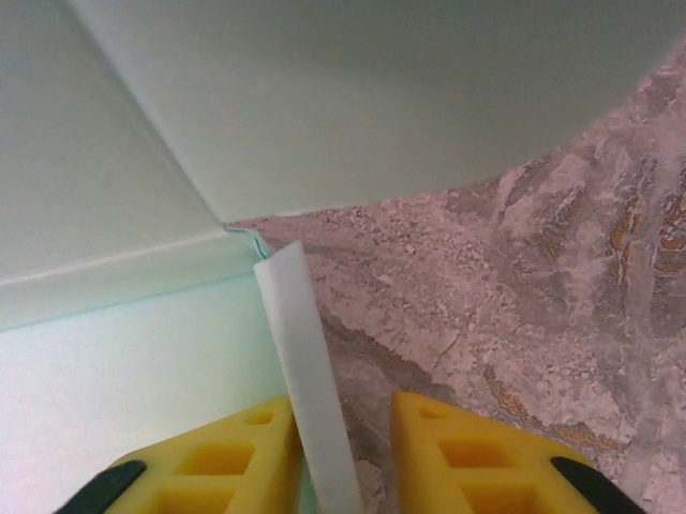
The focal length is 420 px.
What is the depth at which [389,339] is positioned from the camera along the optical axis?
10.0cm

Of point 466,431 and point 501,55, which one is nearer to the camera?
point 466,431

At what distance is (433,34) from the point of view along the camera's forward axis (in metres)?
0.098

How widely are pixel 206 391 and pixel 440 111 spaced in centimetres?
8.6

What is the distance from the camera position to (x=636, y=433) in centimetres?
10.2

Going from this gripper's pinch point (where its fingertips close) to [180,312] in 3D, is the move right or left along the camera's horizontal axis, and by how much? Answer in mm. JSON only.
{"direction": "left", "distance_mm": 39}

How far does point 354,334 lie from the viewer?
3.93 inches

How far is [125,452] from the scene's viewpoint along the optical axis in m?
0.098

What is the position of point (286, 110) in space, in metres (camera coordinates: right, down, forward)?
(-0.013, -0.034, 0.097)

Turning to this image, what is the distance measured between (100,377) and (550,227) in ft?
0.371

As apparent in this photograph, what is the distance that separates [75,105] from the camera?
0.320ft

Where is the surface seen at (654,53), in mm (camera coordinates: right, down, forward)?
(76, -50, 102)

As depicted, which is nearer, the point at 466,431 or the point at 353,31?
the point at 466,431

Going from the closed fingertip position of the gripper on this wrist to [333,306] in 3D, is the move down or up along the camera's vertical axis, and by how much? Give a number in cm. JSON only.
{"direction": "up", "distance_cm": 2.4}

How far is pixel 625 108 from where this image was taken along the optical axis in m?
0.103

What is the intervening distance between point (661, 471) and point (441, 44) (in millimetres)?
117

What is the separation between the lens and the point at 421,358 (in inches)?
3.95

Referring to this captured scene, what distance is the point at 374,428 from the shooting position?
10.0cm

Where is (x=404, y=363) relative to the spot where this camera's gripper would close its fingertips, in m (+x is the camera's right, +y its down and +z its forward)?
(0.013, -0.010, 0.007)

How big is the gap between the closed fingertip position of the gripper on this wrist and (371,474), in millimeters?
19

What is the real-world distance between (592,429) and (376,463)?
0.053 meters

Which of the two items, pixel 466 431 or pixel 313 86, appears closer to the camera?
pixel 466 431

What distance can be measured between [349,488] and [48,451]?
0.236ft

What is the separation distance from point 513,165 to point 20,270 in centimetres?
11.9

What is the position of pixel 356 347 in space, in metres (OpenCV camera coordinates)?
(0.003, 0.021, 0.100)
